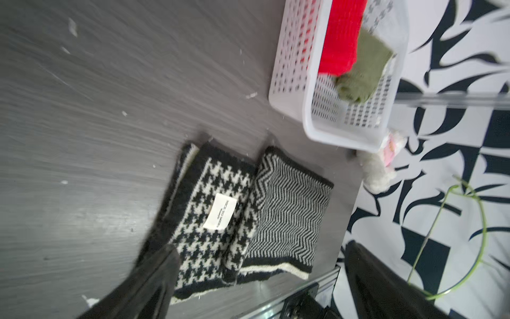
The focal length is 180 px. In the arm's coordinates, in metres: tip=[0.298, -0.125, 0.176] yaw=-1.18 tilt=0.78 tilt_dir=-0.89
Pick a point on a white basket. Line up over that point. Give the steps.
White basket: pixel (306, 126)
Where the gripper would land: (163, 173)
Error right in the image ~ 0.125 m
Error up in the image ~ 0.049 m
Image right, in the arm's axes = (cos(yaw), sin(yaw)) = (cos(-1.18), sin(-1.18)) = (0.381, -0.925)
Image up, in the arm's axes = (-sin(yaw), cos(yaw)) = (0.925, 0.381)
Move = error right * image right + error up * image up = 0.125 * (0.381, -0.925) + 0.049 * (0.925, 0.381) = (0.093, -0.097) m
New position = tip + move = (0.298, -0.125) + (0.093, -0.097) = (0.391, -0.222) m
Distance to move = sqrt(0.093**2 + (-0.097)**2) = 0.134 m
Already lined up (within 0.02 m)? 0.134 >= 0.02, so no
